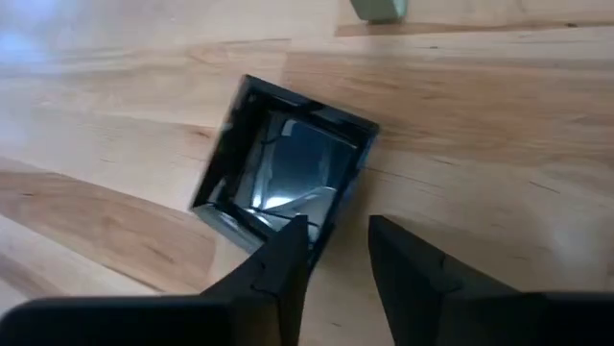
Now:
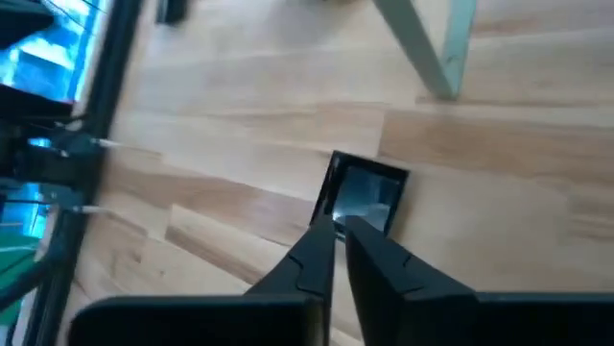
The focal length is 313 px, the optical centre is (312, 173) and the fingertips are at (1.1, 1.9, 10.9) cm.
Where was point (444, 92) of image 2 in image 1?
[384, 13]
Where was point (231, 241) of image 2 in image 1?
[65, 271]
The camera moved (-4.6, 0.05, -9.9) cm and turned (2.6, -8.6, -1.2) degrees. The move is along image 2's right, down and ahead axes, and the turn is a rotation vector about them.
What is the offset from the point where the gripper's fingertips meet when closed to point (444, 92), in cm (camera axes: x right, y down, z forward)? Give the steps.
Same point in image 1: (384, 13)
Lens distortion: small
Without the rotation = (384, 13) rotated by (-2.6, 8.6, 1.2) degrees = (437, 25)
Shift in y = 25 - 92 = -67 px
Pixels from centre = 25 - 173 = -148 px
Depth = (focal length * move down - pixels from centre * move ahead) / shift = (313 * 0.05 - (-148) * (-9.9)) / (-67) = (15.65 - 1465.2) / (-67) = -1449.55 / (-67) = 21.6 cm
Right of the camera = (x - centre x) * depth / focal length = (444 - 312) * 21.6 / 313 = 9.1 cm
Down from the camera = (y - centre y) * depth / focal length = (92 - 173) * 21.6 / 313 = -5.6 cm
Offset = (right, down, depth) - fingertips = (9.1, -5.6, 21.6) - (1.1, 1.9, 10.9) = (8.0, -7.5, 10.7) cm
Between the fingers? no
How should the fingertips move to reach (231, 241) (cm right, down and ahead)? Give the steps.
Same point in image 1: (65, 271)
Lens distortion: small
Without the rotation = (65, 271) rotated by (-2.6, 8.6, 1.2) degrees = (129, 272)
Shift in x = 129 - 231 = -102 px
Pixels from centre = 129 - 312 = -183 px
Depth = (focal length * move right - pixels from centre * move ahead) / shift = (313 * (-4.6) - (-183) * (-9.9)) / (-102) = (-1439.8 - 1811.7) / (-102) = -3251.5 / (-102) = 31.9 cm
Right of the camera = (x - centre x) * depth / focal length = (231 - 312) * 31.9 / 313 = -8.3 cm
Down from the camera = (y - centre y) * depth / focal length = (241 - 173) * 31.9 / 313 = 6.9 cm
Offset = (right, down, depth) - fingertips = (-8.3, 6.9, 31.9) - (1.1, 1.9, 10.9) = (-9.4, 5.0, 21.0) cm
Between the fingers? no
